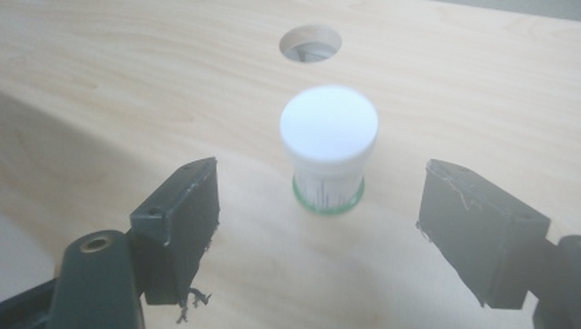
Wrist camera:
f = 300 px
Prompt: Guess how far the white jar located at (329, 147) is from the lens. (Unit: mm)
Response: 116

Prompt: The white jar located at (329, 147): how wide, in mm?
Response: 34

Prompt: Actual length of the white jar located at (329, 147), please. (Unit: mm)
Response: 63

